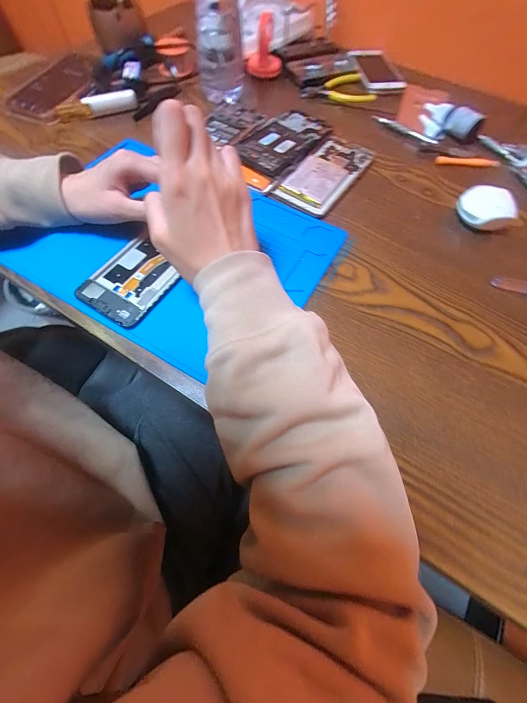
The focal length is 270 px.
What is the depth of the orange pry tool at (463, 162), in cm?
37.5
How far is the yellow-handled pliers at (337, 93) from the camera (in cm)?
43.3
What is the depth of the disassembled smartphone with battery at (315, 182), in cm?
35.0
